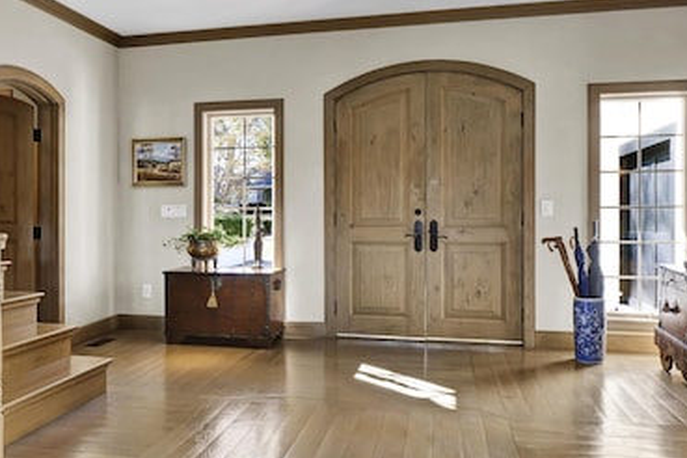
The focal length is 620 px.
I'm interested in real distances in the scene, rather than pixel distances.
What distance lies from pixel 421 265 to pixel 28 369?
10.8ft

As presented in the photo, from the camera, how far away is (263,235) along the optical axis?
5.78 m

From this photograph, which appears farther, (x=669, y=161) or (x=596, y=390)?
(x=669, y=161)

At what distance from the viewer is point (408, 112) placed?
5.52m

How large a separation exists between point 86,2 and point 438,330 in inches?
162

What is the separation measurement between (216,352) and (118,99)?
9.15 ft

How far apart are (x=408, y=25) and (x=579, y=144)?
1788 millimetres

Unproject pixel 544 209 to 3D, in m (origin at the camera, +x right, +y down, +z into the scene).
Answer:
(1.69, -0.17, 5.37)

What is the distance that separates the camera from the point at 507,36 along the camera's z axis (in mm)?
5388

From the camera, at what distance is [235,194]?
19.3 feet

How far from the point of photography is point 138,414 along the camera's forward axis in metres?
3.45

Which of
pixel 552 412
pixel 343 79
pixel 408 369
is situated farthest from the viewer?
pixel 343 79

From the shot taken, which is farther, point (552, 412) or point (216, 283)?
point (216, 283)

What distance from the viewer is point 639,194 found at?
5319 mm

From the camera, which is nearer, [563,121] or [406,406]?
[406,406]

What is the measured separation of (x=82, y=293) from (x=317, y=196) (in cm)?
232

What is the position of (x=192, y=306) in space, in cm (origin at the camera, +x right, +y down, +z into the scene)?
(-134, 68, 535)

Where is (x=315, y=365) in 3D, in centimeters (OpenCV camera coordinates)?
(-22, 104, 470)

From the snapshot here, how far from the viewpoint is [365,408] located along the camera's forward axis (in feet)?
12.1

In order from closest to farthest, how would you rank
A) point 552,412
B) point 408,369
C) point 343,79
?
point 552,412 → point 408,369 → point 343,79

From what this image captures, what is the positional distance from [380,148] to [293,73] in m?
1.08

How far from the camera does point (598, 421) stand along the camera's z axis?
354 cm

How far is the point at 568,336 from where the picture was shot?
5.35 metres
